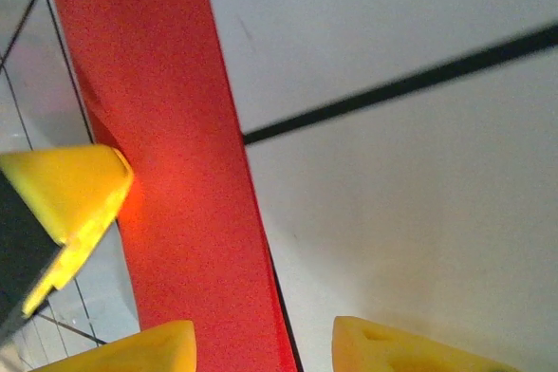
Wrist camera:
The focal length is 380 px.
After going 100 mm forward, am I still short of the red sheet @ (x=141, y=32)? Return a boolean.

False

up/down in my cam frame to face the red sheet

Up

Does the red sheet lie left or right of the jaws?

Left

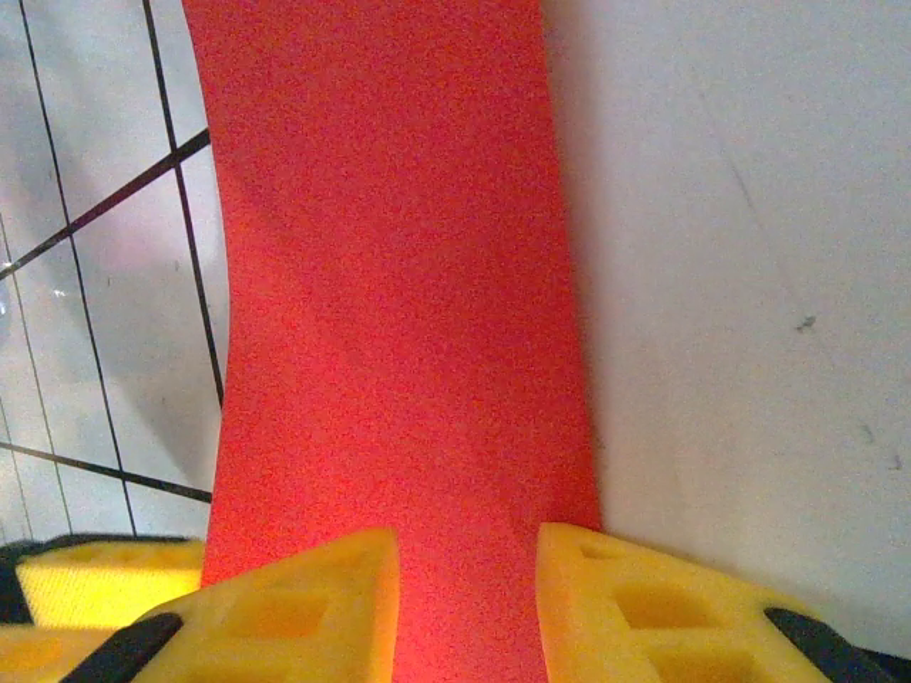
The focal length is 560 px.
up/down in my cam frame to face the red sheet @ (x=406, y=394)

Up

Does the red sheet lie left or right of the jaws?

Left

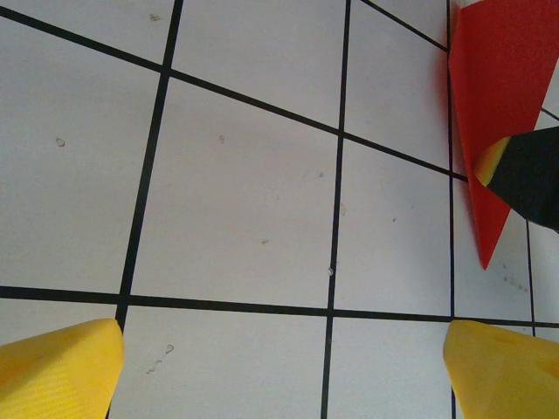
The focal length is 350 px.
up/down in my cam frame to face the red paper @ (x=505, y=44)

Up

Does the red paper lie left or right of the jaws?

Right

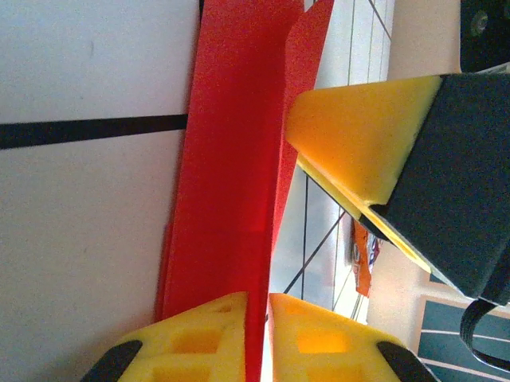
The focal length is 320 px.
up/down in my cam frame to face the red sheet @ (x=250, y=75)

Up

